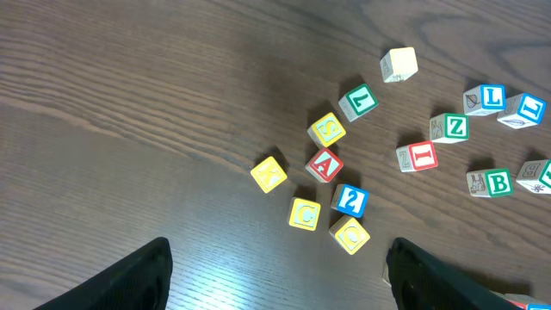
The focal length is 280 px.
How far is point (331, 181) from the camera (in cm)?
33.9
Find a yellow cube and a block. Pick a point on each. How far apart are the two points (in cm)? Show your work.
Yellow cube: at (269, 175), depth ≈ 30.6 cm
Block: at (399, 61), depth ≈ 32.7 cm
Difference across the image ≈ 20.1 cm
Depth difference = 32.7 − 30.6 = 2.1 cm
Straight-line distance = √(difference across the image² + depth difference²) = √(20.1² + 2.1²) = 20.2 cm
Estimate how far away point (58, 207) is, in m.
0.319
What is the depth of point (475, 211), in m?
0.345
